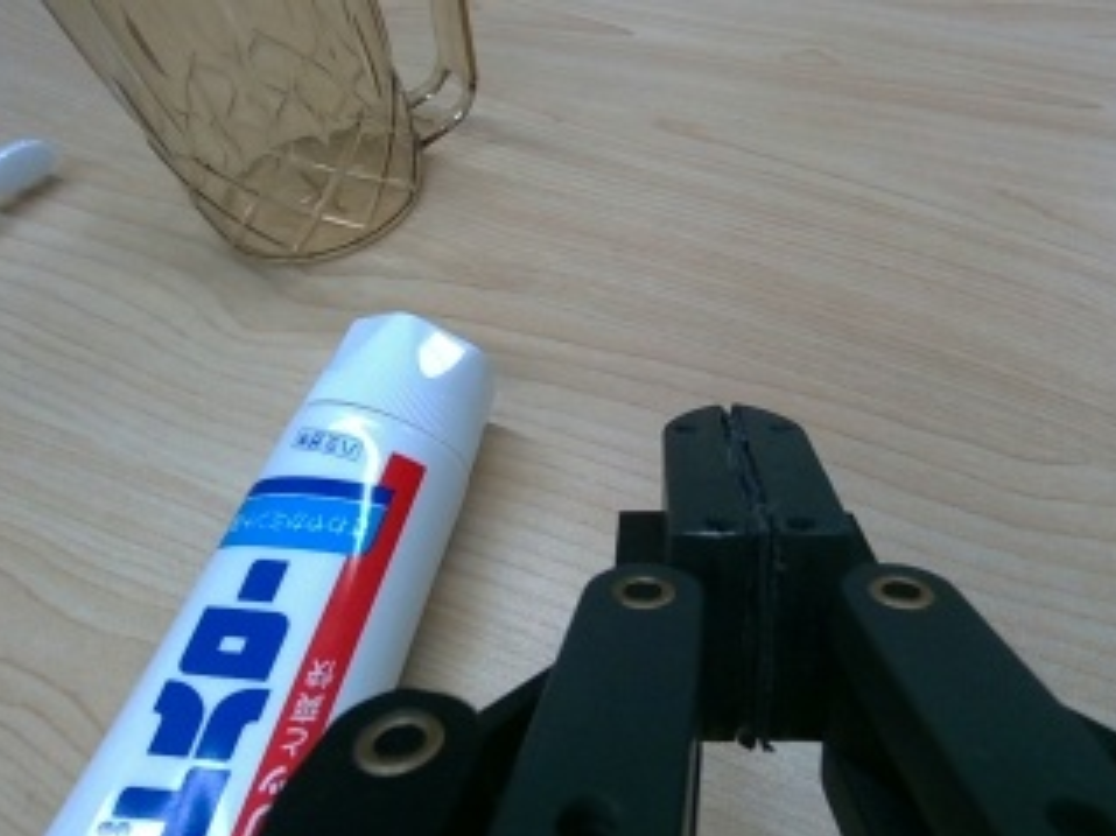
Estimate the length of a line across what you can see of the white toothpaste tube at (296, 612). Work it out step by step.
Real size ≈ 4.1 cm
Edges: (211, 562), (401, 674)
Apparent size = √((401 − 211)² + (674 − 562)²) = 221 px
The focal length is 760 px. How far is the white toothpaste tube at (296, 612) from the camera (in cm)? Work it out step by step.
Depth = focal length × real size / apparent size = 760 × 4.1 / 221 = 14.1 cm
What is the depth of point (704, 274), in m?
0.223
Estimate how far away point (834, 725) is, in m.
0.077
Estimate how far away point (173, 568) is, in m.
0.176
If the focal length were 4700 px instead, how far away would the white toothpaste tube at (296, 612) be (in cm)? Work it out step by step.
Depth = focal length × real size / apparent size = 4700 × 4.1 / 221 = 87.2 cm
